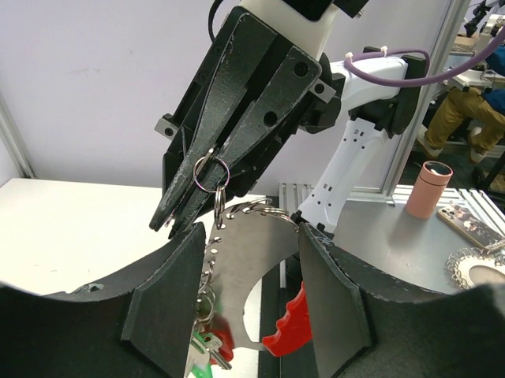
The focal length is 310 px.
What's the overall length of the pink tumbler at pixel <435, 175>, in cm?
14.3 cm
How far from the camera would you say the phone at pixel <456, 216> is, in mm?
770 mm
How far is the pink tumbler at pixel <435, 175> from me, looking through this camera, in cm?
70.4 cm
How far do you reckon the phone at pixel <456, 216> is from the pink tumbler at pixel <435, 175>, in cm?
15.0 cm
